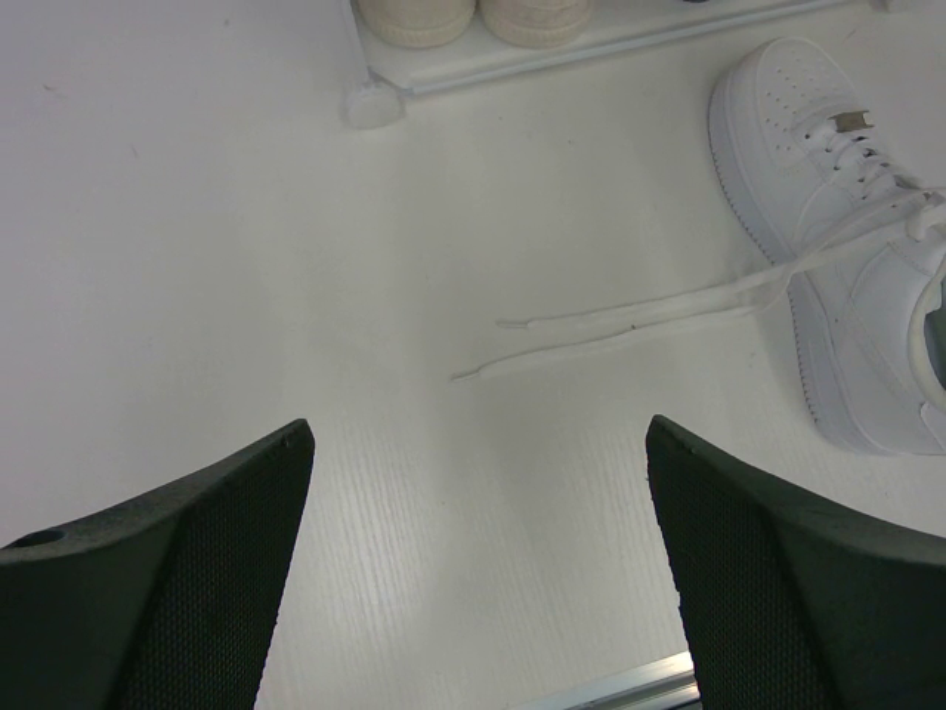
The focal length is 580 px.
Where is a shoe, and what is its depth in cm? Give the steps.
Position in the image: (405, 22)
Endpoints: (367, 24), (467, 24)
Apparent size = 467 - 367 = 100 px
Physical size: about 6.7 cm
Distance = focal length * physical size / apparent size = 580 * 6.7 / 100 = 38.9 cm
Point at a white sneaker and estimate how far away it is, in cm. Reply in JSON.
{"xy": [813, 185], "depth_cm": 33.9}
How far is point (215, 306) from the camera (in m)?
0.378
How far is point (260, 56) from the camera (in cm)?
40.6
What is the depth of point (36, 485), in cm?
35.6
